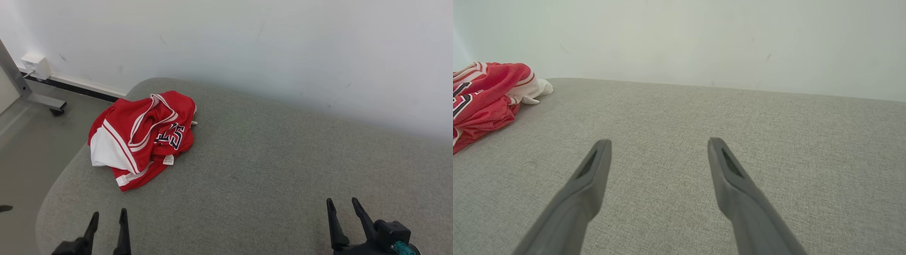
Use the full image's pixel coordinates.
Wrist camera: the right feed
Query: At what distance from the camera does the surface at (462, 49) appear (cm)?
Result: About 94.0 cm.
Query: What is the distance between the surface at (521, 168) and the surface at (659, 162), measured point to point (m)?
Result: 0.162 m
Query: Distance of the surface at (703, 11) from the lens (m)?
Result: 0.525 m or so.
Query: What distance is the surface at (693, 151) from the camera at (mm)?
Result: It's 255 mm away.
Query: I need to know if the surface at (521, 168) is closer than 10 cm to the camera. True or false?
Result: False.
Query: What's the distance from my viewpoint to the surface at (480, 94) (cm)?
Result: That's 32.6 cm.
